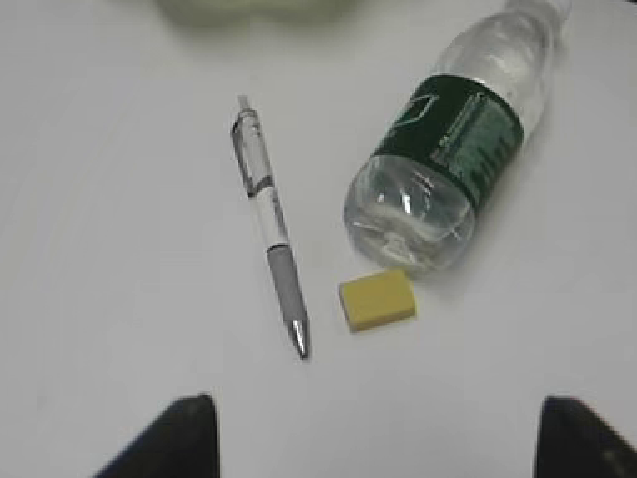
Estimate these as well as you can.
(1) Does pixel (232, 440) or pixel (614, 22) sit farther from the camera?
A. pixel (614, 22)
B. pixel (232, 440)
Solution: A.
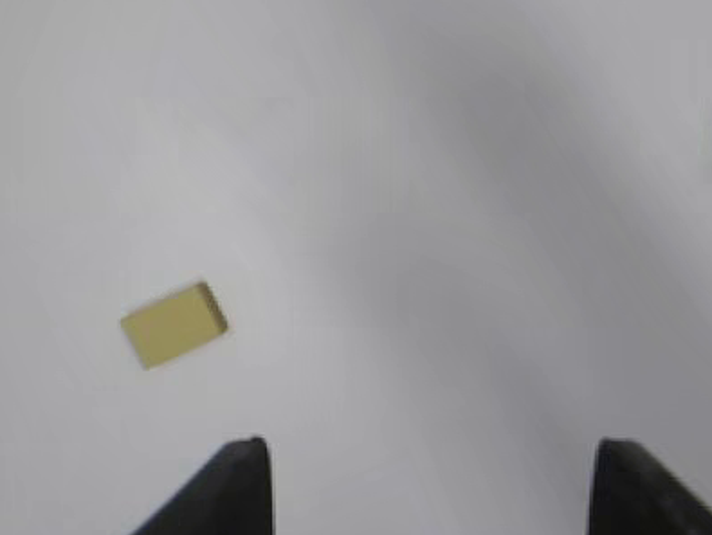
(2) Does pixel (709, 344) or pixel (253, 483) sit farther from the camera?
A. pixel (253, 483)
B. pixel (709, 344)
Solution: B.
